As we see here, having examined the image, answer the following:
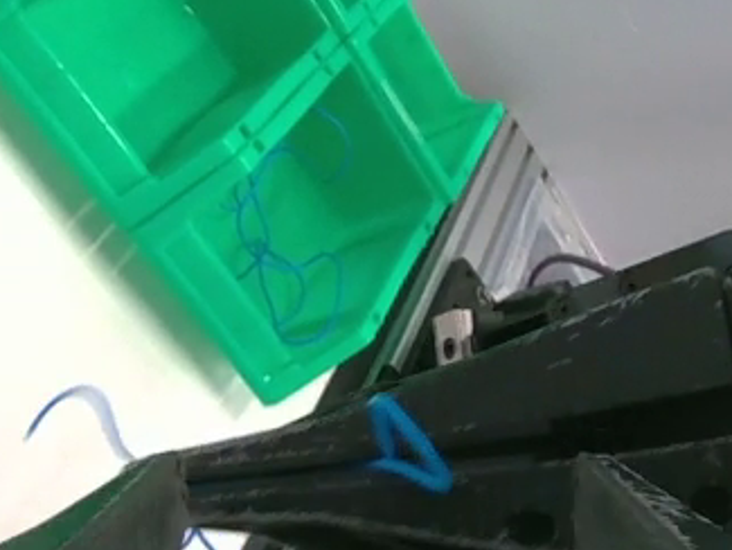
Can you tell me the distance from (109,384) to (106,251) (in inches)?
2.75

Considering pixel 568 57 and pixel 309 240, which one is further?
pixel 568 57

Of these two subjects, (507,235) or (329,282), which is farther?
(507,235)

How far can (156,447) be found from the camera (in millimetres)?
447

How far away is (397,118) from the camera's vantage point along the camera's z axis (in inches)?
21.49

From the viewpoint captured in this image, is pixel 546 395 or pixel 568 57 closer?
pixel 546 395

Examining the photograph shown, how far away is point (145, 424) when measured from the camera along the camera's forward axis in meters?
0.446

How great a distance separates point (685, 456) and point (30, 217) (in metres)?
0.357

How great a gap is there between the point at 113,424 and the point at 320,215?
0.722 feet

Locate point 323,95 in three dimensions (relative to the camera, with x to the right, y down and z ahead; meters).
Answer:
(-0.026, -0.108, 0.554)

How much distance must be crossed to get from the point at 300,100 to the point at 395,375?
0.693ft

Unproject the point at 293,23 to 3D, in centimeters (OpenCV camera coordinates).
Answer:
(-4.1, -14.4, 53.1)

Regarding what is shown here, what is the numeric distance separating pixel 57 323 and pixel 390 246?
203 mm

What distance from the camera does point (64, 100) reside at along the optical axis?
1.363 feet

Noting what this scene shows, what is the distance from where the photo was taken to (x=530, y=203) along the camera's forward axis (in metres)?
0.841

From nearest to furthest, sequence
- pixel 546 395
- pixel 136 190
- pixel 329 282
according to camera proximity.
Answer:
pixel 546 395 → pixel 136 190 → pixel 329 282

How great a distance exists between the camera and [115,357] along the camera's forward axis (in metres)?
0.444

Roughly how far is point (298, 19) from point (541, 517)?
41.8 cm

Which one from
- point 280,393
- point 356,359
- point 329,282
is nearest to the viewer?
point 280,393

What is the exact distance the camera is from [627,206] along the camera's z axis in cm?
87.6

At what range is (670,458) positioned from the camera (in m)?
0.155

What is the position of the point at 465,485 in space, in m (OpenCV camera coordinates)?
(0.019, 0.041, 0.167)

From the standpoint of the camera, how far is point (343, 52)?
52.7 centimetres
